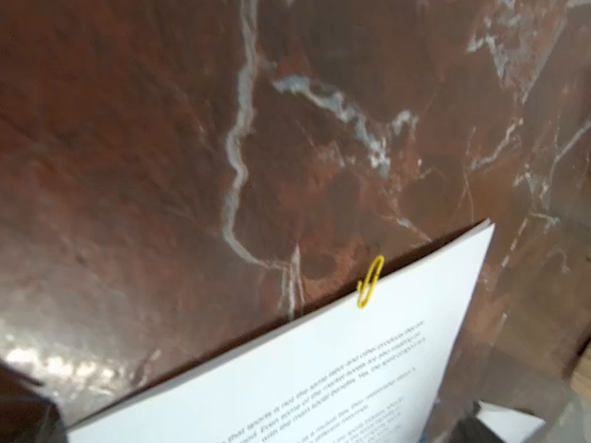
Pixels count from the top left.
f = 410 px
Depth reading at the point at <446, 123>? (Unit: centimeters) Leave out the unit.
Answer: 14.5
Which one is more in the foreground, the point at <147, 16> or the point at <155, 413>?
Answer: point at <147, 16>
Work out which of the point at <138, 351> and the point at <553, 209> is closer to the camera.
Answer: point at <138, 351>
At what distance from the camera does the point at <5, 337> appear? (Unit: centimeters) Leave out the unit.
Answer: 7.7
